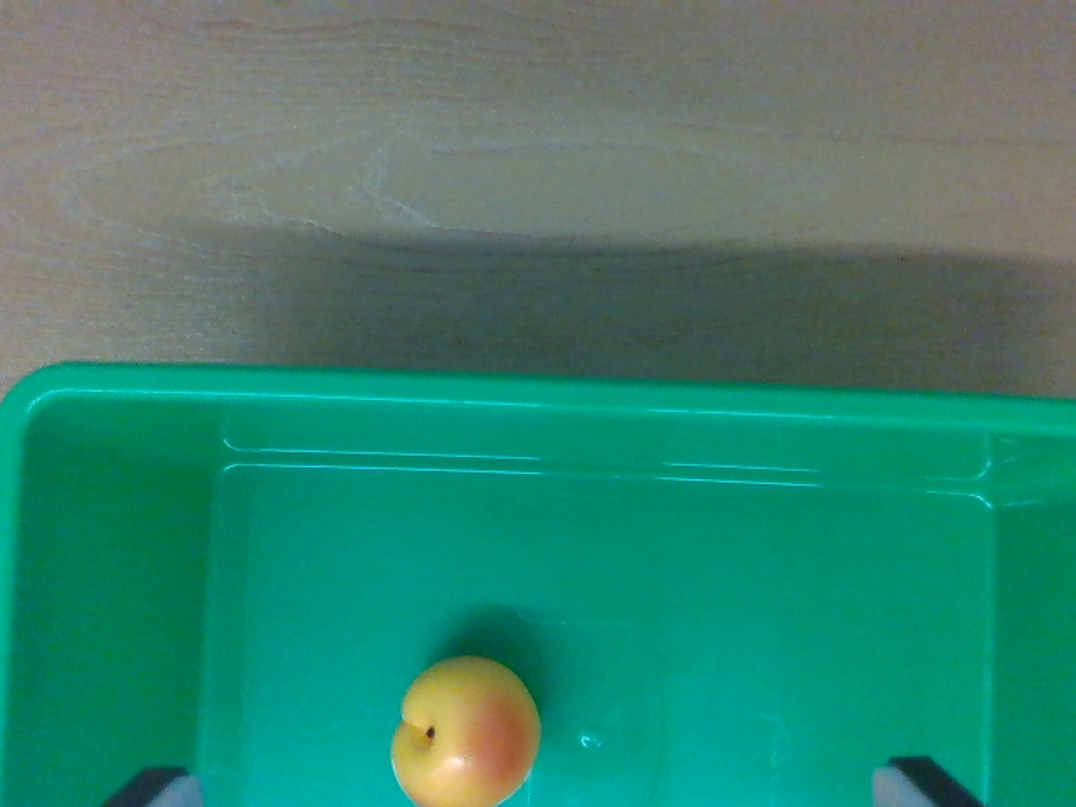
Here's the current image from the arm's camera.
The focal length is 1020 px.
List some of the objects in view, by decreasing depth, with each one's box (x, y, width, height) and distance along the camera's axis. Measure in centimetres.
green plastic bin: [0, 365, 1076, 442]; 45.8 cm
yellow-orange peach: [392, 656, 149, 151]; 40.0 cm

